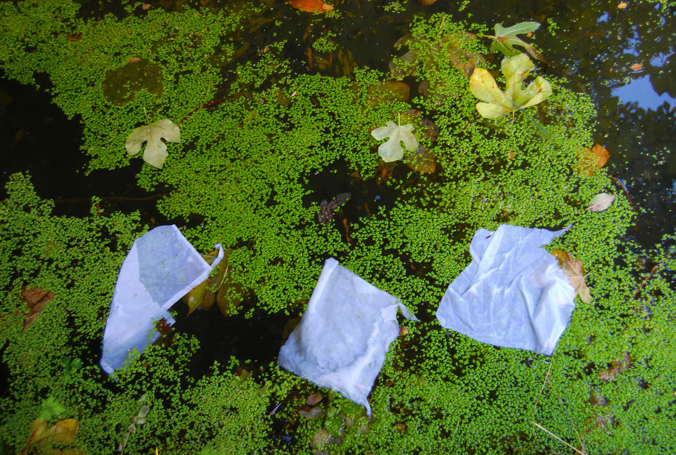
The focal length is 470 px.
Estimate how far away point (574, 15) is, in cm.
109.8
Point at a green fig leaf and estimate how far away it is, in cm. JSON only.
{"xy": [513, 40], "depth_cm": 107.7}
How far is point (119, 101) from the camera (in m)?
1.106
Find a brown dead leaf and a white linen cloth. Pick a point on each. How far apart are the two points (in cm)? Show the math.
Brown dead leaf: pixel (577, 278), depth ≈ 93.8 cm
White linen cloth: pixel (343, 334), depth ≈ 94.0 cm
Difference in the image plane ≈ 47.9 cm
Depth difference = 94.0 − 93.8 = 0.2 cm
Distance = √(difference in the image plane² + depth difference²) = √(47.9² + 0.2²) = 47.9 cm
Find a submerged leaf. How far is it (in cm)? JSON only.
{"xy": [512, 87], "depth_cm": 104.2}
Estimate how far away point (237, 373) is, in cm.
93.3
